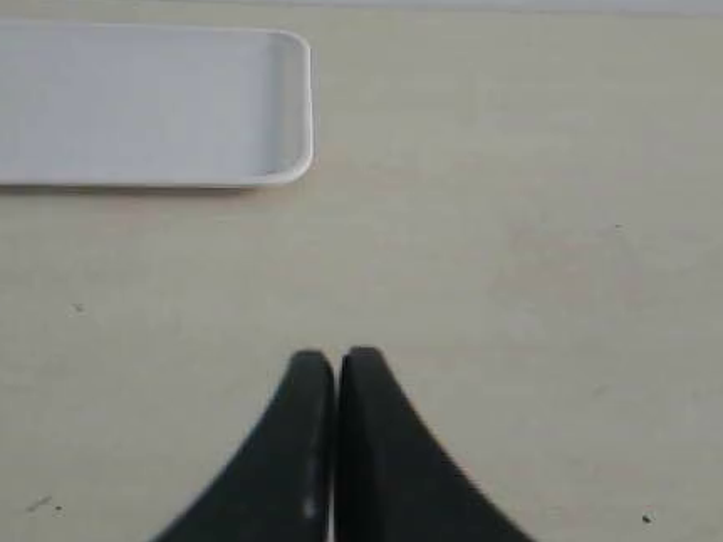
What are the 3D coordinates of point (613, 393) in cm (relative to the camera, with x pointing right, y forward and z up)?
(10.7, 36.2, -5.1)

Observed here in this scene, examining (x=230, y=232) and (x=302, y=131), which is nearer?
(x=230, y=232)

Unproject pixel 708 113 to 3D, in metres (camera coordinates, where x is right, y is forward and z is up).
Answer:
(0.233, 0.555, 0.106)

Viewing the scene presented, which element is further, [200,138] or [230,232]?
[200,138]

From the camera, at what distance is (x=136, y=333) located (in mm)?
371

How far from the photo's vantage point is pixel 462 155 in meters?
0.497

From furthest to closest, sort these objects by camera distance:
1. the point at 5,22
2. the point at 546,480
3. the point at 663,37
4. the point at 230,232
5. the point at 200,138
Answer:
1. the point at 663,37
2. the point at 5,22
3. the point at 200,138
4. the point at 230,232
5. the point at 546,480

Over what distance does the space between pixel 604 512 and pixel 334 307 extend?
5.64 inches

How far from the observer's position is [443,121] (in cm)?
52.7

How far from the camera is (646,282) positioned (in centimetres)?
41.8

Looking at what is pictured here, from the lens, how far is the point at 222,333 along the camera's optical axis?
37.3cm

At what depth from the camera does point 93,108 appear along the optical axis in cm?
50.3

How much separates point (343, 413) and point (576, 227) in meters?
0.369

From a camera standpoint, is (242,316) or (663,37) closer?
(242,316)

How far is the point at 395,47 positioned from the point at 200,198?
9.05 inches

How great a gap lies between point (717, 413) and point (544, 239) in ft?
0.402

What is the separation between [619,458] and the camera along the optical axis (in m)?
0.337

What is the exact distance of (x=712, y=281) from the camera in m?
0.423

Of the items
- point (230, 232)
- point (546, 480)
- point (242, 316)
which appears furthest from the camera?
point (230, 232)

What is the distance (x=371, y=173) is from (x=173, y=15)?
9.99 inches

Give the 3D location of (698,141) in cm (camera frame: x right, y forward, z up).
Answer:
(21.4, 52.6, 8.2)

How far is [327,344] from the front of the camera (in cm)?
37.2

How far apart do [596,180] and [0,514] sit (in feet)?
1.151
